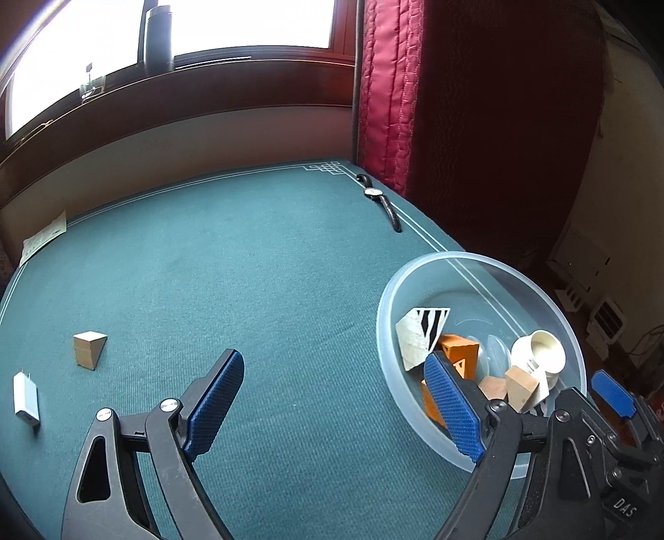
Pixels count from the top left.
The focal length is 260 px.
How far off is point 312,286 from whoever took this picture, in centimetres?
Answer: Approximately 24.3 centimetres.
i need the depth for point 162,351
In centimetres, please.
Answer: About 17.2 centimetres from the camera.
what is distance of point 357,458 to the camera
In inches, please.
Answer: About 5.3 inches.
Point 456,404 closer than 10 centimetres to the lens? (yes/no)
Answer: Yes
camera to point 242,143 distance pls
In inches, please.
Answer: Around 18.2 inches.
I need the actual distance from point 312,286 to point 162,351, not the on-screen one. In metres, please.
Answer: About 0.152 metres apart.
